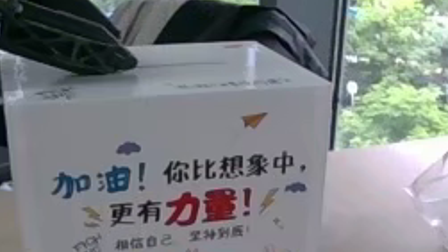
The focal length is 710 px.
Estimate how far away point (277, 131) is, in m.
0.356
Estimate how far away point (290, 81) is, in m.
0.363
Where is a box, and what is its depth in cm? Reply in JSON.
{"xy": [168, 176], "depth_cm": 34.8}
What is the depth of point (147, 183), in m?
0.346
